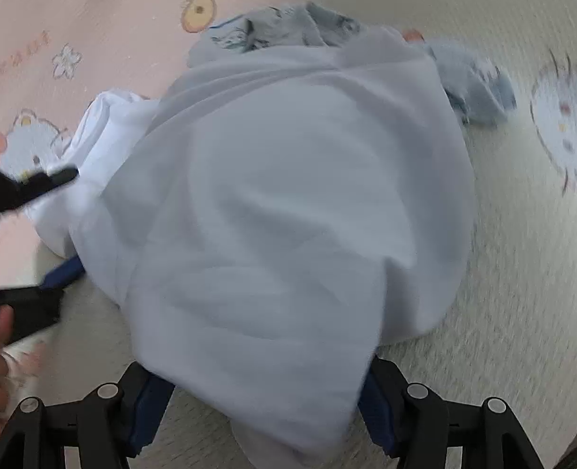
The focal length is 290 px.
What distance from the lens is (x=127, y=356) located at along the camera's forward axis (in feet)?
0.468

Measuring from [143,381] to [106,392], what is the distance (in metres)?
0.013

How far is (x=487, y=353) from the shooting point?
0.318 ft

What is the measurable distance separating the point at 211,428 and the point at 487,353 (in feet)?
0.434

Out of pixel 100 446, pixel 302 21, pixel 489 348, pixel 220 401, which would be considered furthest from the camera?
pixel 302 21

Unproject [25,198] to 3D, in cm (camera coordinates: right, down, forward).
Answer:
(-16.4, -2.7, 12.5)

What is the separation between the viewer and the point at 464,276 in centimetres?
11.8

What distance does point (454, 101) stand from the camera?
6.09 inches

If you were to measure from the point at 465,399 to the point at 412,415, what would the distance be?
0.051 meters

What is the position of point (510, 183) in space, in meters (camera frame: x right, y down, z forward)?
(0.131, -0.032, 0.133)

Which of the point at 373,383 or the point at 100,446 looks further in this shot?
the point at 373,383

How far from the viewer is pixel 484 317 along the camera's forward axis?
10.5 cm

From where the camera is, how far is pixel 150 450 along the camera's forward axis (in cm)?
11.1

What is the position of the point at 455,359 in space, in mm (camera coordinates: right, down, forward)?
(73, 51, 101)

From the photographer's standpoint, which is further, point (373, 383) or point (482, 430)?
point (373, 383)

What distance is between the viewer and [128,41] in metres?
0.330

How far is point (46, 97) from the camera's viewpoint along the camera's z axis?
0.293 meters

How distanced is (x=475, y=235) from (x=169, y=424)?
7.28 inches

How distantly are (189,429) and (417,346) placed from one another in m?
0.116

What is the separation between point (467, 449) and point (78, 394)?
217mm

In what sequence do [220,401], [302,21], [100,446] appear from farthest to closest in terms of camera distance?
[302,21], [220,401], [100,446]

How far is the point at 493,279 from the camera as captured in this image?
0.112m

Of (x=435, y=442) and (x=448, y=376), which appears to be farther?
(x=448, y=376)
